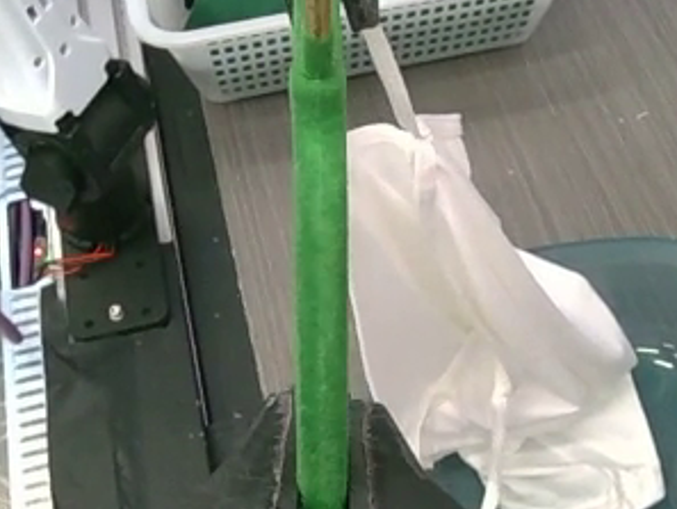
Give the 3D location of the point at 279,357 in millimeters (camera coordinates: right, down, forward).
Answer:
(-40, 70, 607)

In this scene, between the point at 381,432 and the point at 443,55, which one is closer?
the point at 381,432

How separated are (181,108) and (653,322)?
0.402 metres

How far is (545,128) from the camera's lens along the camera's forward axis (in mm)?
698

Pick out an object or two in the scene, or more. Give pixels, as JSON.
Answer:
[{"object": "green plastic hanger", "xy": [320, 217]}]

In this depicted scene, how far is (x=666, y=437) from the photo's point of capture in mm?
553

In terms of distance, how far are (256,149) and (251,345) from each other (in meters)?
0.170

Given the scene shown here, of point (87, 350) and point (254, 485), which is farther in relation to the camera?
point (87, 350)

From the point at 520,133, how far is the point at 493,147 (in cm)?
2.5

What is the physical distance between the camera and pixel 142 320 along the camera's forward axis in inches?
24.29

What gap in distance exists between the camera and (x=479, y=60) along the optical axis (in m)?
0.740

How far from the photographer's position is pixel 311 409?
0.321 ft

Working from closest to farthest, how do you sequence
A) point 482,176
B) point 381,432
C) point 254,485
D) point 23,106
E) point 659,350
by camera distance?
point 254,485 < point 381,432 < point 23,106 < point 659,350 < point 482,176

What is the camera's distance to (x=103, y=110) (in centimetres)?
54.6

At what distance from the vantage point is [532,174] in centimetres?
67.6

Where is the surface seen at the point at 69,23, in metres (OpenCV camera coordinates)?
(-0.151, -0.129, 0.510)

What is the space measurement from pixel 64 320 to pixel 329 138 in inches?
22.12

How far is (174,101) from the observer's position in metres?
0.737
